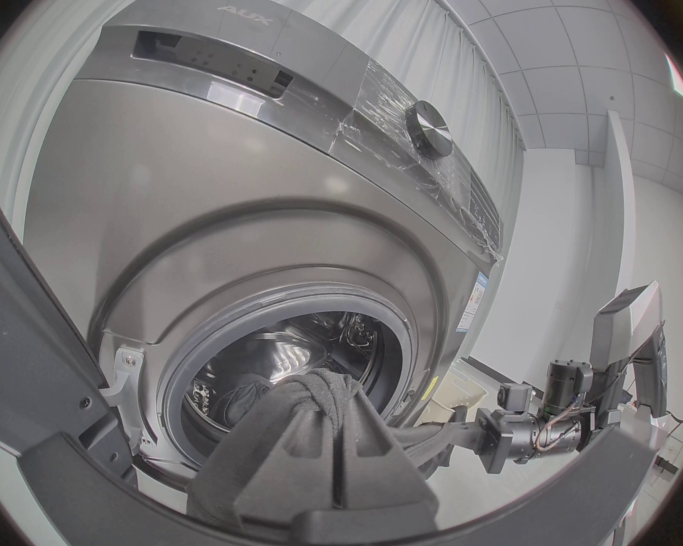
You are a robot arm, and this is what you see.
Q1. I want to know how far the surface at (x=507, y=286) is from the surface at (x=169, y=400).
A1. 262.2 centimeters.

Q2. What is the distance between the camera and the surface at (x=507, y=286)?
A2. 182.8 centimeters.

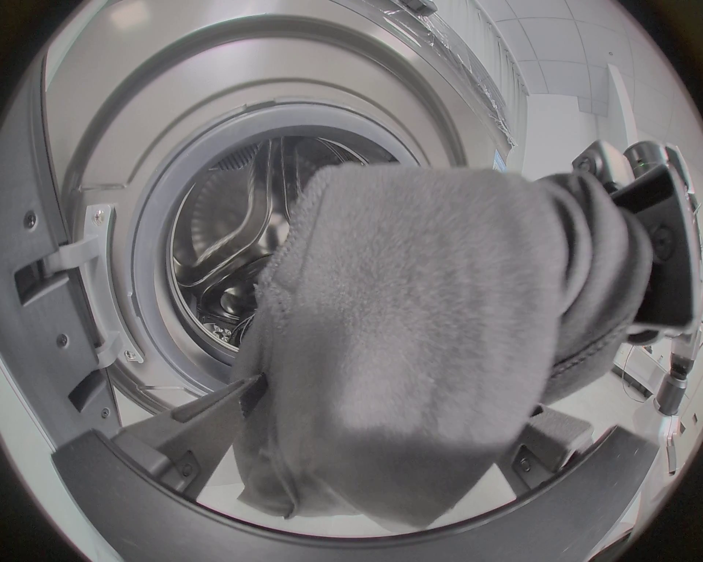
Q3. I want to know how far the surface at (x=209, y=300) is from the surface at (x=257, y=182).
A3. 29.0 centimeters.

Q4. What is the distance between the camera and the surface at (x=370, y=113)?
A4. 12.4 centimeters.

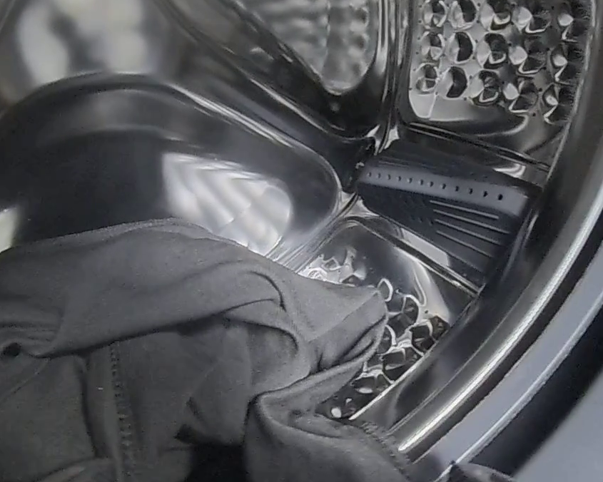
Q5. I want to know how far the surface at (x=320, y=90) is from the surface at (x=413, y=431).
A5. 25.9 centimeters.

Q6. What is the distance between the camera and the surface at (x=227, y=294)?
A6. 13.0 centimeters.

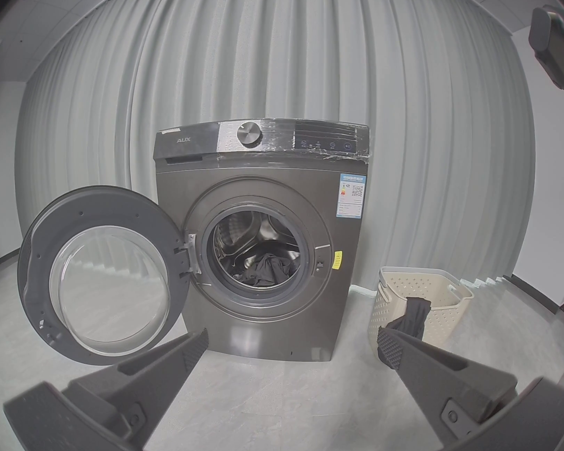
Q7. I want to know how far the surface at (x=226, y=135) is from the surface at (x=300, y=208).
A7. 26.3 centimeters.

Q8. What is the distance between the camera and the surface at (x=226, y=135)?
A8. 42.1 centimeters.

